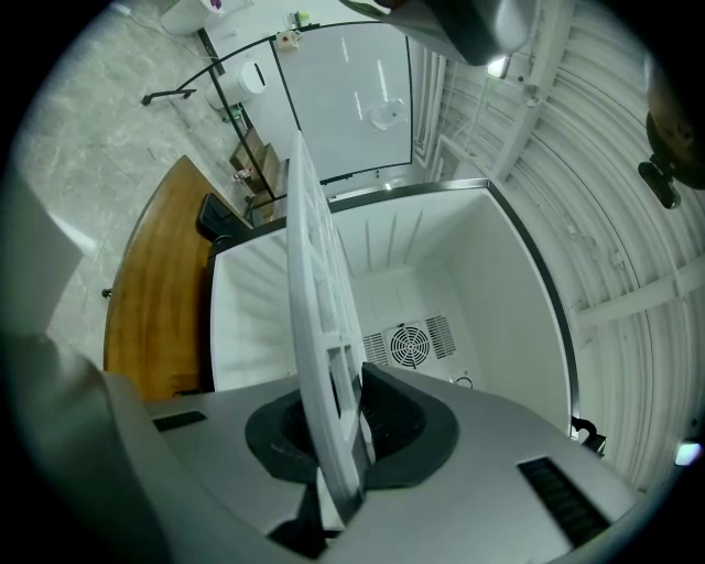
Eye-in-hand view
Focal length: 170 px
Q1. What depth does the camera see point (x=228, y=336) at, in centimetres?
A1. 18 centimetres

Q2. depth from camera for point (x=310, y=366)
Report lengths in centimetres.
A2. 5 centimetres

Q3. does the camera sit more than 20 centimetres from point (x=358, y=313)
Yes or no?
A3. yes

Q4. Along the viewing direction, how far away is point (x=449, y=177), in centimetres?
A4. 209 centimetres

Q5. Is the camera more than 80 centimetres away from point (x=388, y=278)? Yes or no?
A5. no

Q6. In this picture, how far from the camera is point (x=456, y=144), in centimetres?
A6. 153 centimetres

